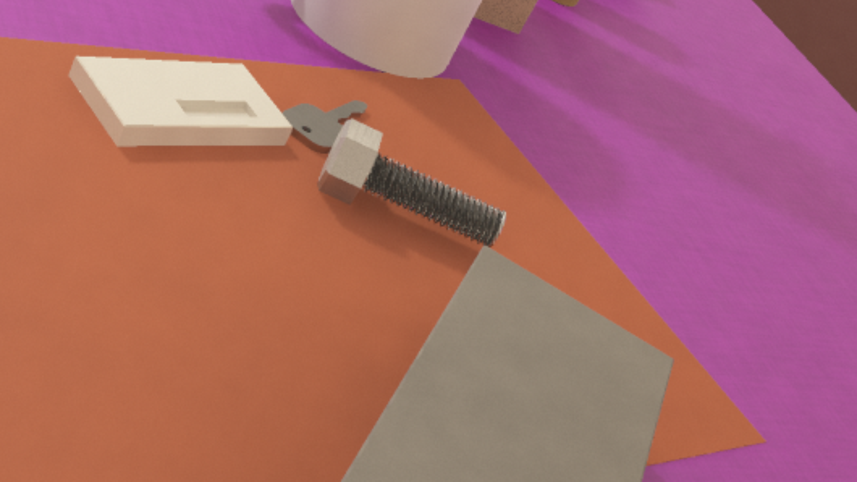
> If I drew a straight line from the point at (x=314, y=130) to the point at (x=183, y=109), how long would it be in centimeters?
5.6 centimetres.
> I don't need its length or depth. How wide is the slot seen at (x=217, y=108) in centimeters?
1.0 centimetres.
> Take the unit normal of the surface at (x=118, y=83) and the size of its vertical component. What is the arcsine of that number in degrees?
90°.
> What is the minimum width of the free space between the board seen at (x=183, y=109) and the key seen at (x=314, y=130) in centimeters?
0.5 centimetres.
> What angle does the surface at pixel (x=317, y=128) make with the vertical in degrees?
89°.
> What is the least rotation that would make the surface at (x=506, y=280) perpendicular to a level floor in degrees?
90°.
